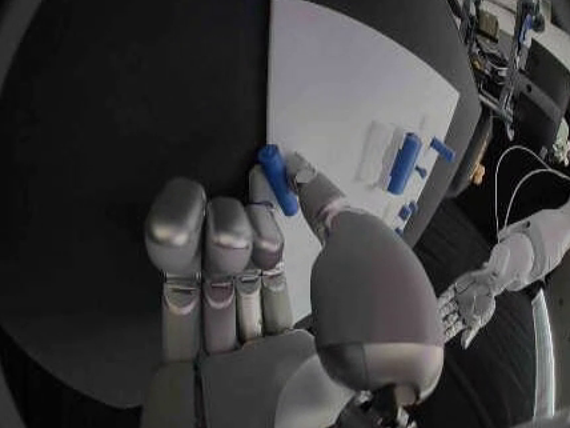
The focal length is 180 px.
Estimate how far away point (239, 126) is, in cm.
10.6
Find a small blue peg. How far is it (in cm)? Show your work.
Location: (276, 180)
Opposite edges: (264, 147), (296, 213)
Span in the image = √((296 - 264)² + (213 - 147)²) = 73 px
Physical span ≈ 5.7 cm
Depth = focal length · physical span / span in the image = 180 · 5.7 / 73 = 14.1 cm
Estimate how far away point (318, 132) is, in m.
0.14
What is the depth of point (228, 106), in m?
0.10
